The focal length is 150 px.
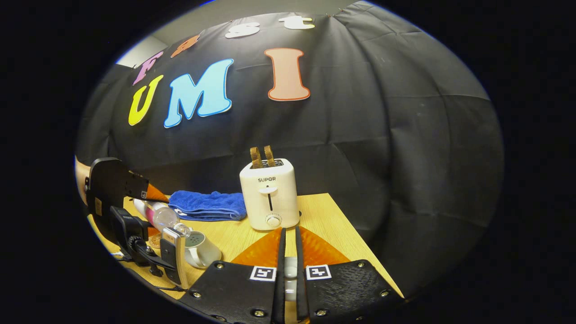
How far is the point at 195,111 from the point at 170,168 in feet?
1.00

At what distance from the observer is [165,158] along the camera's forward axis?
1.554 feet

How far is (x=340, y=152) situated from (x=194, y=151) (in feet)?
1.85

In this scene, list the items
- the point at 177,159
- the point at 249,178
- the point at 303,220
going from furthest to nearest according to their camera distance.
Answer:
1. the point at 177,159
2. the point at 303,220
3. the point at 249,178

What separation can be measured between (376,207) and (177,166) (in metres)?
0.82

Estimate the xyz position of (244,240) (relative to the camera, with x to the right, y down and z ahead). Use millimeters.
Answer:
(-99, 192, 276)

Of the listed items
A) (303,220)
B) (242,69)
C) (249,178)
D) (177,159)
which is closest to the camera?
(249,178)

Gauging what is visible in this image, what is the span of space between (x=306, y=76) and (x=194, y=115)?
1.583 ft

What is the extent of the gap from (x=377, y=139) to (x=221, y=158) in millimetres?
567

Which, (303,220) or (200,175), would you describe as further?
(200,175)

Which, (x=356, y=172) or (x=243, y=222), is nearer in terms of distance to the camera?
(x=243, y=222)

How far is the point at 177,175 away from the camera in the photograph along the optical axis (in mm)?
496

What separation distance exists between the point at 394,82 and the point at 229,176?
2.362ft

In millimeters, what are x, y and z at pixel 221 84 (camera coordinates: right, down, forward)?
(-263, -361, 440)

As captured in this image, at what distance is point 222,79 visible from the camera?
43.7 cm

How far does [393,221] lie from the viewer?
362 millimetres

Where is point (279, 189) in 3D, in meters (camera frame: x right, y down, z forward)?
(-0.018, 0.056, 0.294)

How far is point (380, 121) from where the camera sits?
40.4 cm

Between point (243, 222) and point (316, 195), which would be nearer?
point (243, 222)

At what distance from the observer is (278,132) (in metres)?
0.51

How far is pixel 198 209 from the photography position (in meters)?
0.36

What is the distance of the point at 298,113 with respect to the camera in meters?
0.50

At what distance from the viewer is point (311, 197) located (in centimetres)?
50.9
